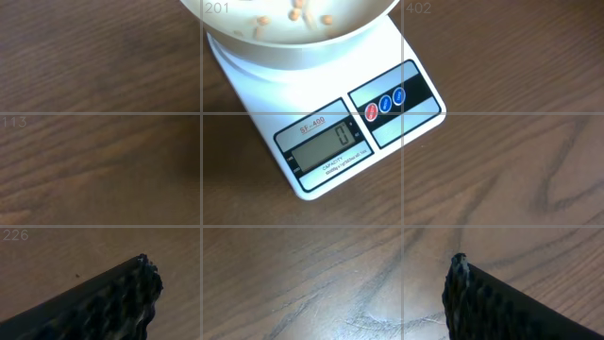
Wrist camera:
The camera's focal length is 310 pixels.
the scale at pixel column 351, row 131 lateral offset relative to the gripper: 39 millimeters right
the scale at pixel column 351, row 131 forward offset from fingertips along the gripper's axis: 174 millimeters
